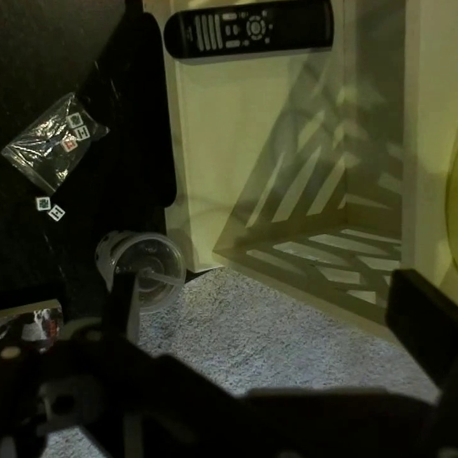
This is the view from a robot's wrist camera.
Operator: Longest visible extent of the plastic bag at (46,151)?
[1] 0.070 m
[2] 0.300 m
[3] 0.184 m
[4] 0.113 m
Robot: [4] 0.113 m
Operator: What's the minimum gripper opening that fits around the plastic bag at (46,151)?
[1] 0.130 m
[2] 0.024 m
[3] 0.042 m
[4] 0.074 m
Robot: [4] 0.074 m
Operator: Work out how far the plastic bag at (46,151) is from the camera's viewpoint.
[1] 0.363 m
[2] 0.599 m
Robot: [2] 0.599 m
